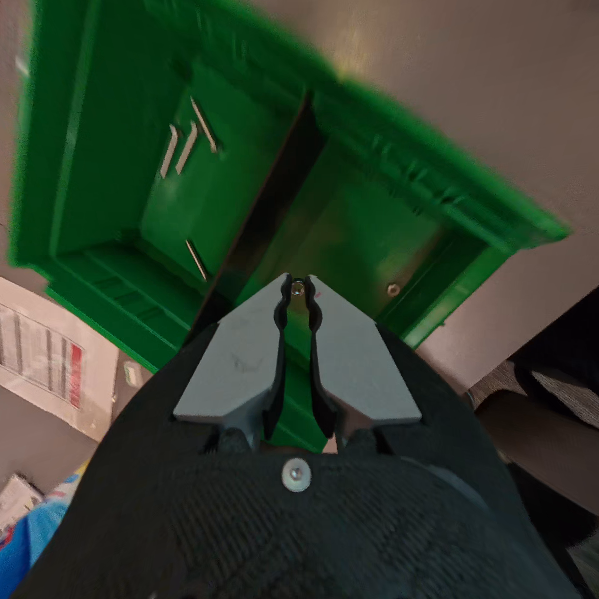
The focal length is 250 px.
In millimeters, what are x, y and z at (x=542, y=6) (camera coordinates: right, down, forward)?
(150, -181, 155)

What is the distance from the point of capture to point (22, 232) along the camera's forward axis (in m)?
0.186

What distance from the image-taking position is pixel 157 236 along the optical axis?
27.0 cm

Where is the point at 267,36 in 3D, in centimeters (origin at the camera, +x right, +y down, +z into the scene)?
(-1.4, -11.9, 11.3)

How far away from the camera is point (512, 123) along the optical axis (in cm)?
17.5

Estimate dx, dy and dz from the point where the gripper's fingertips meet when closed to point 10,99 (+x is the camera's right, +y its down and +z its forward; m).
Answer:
(-0.307, -0.198, 0.114)

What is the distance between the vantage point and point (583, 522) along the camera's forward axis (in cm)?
95.6

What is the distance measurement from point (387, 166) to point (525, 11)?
13.0cm

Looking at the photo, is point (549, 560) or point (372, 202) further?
point (372, 202)

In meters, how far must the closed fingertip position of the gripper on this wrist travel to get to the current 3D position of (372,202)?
0.107

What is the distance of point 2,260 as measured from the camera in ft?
1.128

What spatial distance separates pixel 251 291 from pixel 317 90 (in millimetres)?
175

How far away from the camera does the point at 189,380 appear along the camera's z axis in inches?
2.89

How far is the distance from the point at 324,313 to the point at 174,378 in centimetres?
5.7

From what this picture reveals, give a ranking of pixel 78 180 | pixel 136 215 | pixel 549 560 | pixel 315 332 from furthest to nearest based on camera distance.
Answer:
pixel 136 215 → pixel 78 180 → pixel 315 332 → pixel 549 560

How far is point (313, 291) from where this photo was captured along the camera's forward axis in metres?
0.117

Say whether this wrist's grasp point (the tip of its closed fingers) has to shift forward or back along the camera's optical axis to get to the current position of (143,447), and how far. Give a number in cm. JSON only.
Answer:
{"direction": "back", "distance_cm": 9.5}

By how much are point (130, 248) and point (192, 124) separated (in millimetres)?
143

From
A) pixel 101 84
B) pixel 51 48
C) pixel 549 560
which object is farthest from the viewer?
pixel 101 84

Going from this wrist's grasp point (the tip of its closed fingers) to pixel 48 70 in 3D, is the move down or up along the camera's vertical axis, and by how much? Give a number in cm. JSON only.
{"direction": "up", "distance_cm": 12.1}

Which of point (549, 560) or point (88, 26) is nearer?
point (549, 560)

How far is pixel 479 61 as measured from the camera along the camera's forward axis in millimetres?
170

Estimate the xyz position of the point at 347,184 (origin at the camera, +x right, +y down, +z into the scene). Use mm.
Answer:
(40, -96, 210)

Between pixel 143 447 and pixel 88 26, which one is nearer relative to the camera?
pixel 143 447

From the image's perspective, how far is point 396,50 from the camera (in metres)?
0.179

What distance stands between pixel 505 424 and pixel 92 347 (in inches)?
21.59

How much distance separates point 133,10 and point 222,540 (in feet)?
0.877
